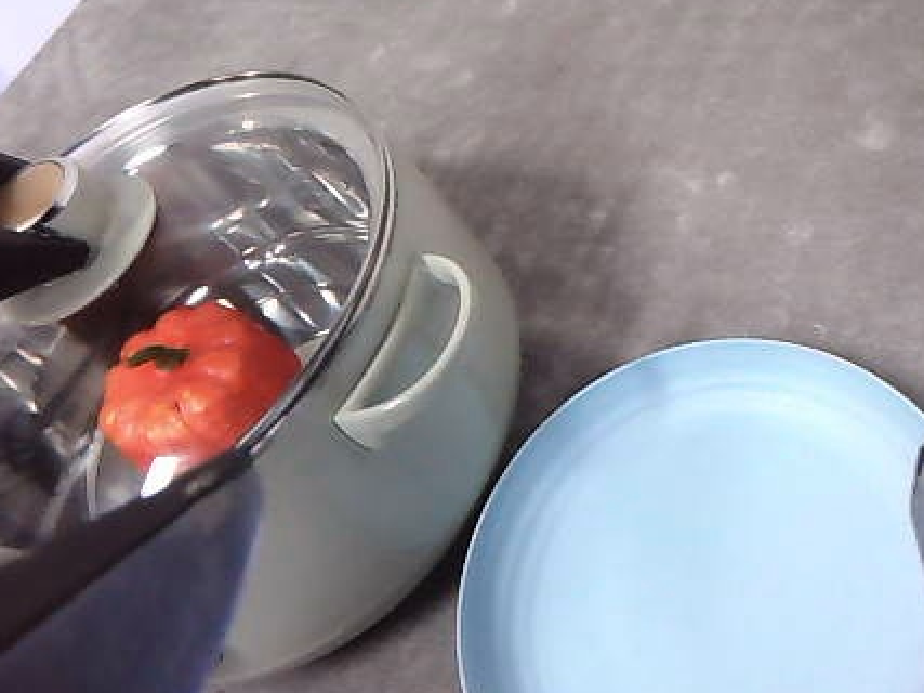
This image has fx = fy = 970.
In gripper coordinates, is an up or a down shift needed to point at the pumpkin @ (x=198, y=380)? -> Down
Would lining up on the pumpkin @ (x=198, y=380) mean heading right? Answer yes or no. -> No
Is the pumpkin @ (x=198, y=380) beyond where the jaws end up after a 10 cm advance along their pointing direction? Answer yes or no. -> Yes
